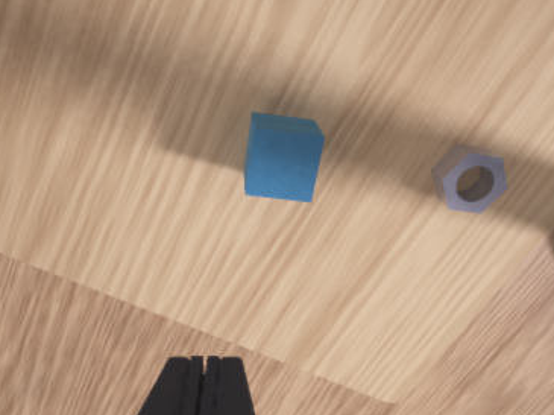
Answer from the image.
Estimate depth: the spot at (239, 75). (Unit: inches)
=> 12.3 inches
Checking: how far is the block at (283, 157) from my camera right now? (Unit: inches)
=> 11.5 inches
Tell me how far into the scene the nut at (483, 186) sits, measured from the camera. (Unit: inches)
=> 13.5 inches
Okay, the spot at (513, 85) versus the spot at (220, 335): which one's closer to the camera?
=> the spot at (513, 85)
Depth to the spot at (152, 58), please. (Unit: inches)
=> 12.0 inches
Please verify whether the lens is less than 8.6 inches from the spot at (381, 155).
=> no
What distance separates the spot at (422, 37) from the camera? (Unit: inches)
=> 12.4 inches
